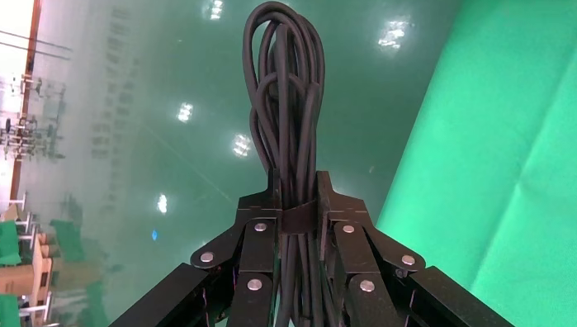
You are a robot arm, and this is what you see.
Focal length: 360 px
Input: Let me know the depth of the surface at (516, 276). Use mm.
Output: Approximately 319 millimetres
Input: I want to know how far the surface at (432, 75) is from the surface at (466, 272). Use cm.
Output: Approximately 20.3 centimetres
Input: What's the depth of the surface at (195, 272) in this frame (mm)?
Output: Approximately 101 millimetres
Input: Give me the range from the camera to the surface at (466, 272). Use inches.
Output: Approximately 13.7 inches
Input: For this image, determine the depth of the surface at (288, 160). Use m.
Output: Approximately 0.154 metres
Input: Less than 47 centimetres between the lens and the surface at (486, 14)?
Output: Yes
